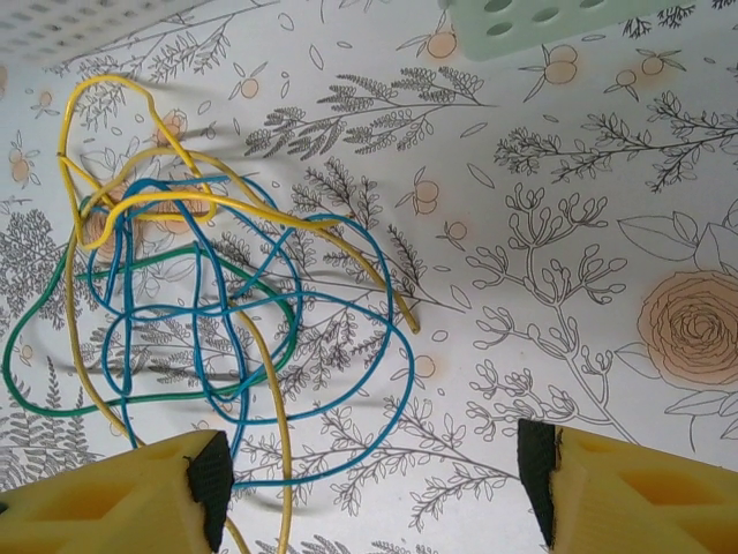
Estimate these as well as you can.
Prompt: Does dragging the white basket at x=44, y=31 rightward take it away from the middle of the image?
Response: no

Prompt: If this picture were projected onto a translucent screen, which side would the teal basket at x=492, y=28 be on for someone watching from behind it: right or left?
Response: left

